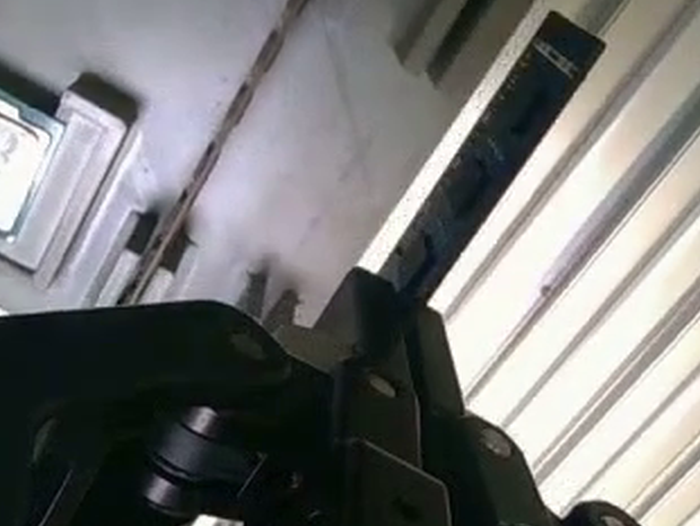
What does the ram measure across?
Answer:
10 mm
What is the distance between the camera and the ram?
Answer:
140 mm
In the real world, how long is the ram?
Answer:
49 mm
